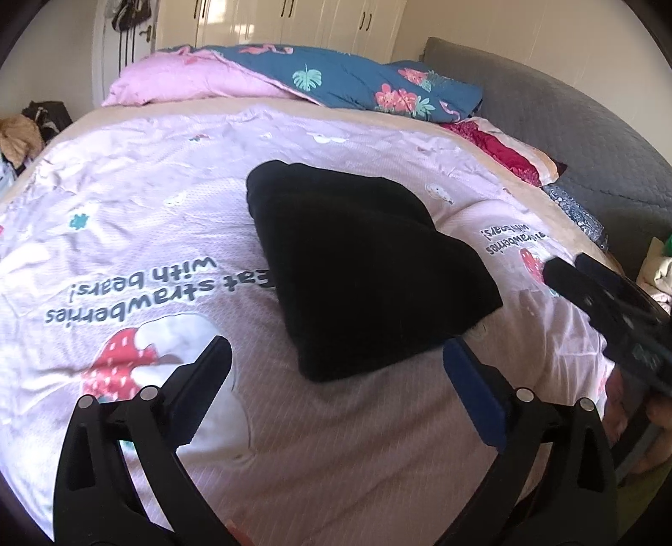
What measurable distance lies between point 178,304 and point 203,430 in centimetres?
11.9

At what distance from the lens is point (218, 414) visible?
0.153m

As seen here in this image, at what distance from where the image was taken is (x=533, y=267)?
1.210 feet

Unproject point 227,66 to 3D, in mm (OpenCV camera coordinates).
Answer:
(-443, -836, 741)

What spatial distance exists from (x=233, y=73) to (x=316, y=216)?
3.230 feet

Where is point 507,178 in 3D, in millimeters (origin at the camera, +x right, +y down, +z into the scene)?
(615, -336, 742)

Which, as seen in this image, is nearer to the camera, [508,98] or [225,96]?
[225,96]

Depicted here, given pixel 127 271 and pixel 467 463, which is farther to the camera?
pixel 127 271

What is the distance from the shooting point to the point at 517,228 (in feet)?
1.448

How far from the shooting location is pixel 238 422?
0.153m

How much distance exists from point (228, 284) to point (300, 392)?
12.5 centimetres

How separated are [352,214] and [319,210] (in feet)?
0.103

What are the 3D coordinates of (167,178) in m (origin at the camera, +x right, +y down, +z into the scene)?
(-0.261, -0.145, 0.323)

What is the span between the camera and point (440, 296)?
213 mm

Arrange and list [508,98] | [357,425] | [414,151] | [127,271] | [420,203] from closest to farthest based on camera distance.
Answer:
[357,425] → [127,271] → [420,203] → [414,151] → [508,98]

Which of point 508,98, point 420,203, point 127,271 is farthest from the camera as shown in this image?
point 508,98

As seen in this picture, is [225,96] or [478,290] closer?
[478,290]

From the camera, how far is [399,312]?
19.7 centimetres

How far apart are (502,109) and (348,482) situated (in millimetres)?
1706

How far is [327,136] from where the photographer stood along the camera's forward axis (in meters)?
0.521

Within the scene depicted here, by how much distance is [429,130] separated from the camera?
2.988 ft

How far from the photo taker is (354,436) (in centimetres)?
15.6

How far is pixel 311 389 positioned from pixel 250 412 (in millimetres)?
49
